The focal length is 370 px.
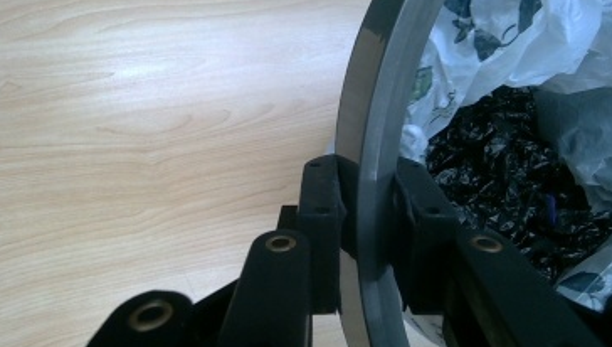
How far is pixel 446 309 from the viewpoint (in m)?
0.08

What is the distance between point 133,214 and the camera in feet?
1.33

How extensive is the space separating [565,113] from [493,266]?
11.01 inches

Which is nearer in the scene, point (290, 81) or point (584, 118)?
point (584, 118)

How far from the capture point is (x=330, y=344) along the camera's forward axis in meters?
0.42

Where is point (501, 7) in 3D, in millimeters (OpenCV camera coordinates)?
(90, -76, 161)

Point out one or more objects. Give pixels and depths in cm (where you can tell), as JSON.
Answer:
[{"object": "ring", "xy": [380, 133]}, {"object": "printed liner bag", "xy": [523, 16], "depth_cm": 16.3}]

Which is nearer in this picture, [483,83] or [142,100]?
[483,83]

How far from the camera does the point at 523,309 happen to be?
0.05m

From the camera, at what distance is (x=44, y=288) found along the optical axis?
39.5cm

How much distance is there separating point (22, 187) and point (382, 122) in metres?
0.44

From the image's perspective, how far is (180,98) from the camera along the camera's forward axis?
413mm

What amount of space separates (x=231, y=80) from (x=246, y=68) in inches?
0.87

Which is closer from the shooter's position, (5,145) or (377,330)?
(377,330)

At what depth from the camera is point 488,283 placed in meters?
0.06

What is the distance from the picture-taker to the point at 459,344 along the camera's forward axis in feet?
0.23

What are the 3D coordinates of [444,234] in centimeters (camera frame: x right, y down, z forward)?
(2.9, 1.3, 7.6)

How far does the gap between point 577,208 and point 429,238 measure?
273mm
